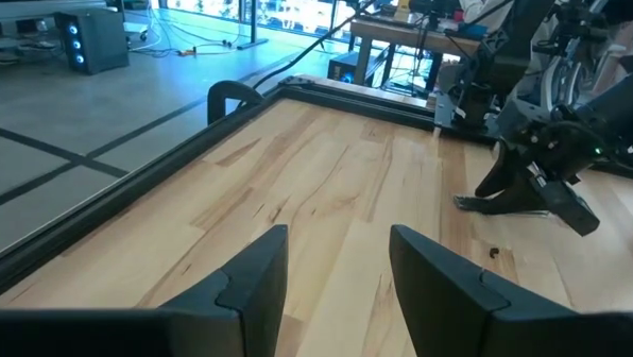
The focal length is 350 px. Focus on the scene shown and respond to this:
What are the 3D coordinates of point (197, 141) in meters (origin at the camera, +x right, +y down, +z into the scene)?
(-0.167, -0.051, 0.478)

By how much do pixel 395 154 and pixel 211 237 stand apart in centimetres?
32.2

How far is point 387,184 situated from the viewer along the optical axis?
46.8 cm

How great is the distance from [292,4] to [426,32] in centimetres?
315.7

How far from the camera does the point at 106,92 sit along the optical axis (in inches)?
110.60

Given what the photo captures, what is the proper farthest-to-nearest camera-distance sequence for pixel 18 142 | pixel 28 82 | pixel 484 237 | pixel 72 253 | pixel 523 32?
pixel 28 82 → pixel 18 142 → pixel 523 32 → pixel 484 237 → pixel 72 253

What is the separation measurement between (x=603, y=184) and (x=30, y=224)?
1.96m

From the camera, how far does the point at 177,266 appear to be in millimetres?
307

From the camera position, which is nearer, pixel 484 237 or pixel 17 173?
pixel 484 237

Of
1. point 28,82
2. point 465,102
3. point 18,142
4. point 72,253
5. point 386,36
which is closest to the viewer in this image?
point 72,253

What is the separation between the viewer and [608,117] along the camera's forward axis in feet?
1.10

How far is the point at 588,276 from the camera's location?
0.36 metres

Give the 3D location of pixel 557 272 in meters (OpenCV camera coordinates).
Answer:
(0.251, 0.098, 0.358)

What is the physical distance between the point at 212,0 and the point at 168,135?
3.21m

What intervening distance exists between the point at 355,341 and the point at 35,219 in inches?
70.30

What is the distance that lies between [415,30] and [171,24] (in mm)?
4001

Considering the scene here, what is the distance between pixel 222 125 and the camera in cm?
53.2

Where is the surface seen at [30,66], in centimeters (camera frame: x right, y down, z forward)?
(-264.6, -103.6, 311.3)

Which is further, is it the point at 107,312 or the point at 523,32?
the point at 523,32

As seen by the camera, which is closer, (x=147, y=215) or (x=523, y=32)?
(x=147, y=215)

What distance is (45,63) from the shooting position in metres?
3.21

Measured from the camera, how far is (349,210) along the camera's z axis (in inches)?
16.01

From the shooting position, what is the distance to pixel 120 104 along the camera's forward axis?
2.64 metres
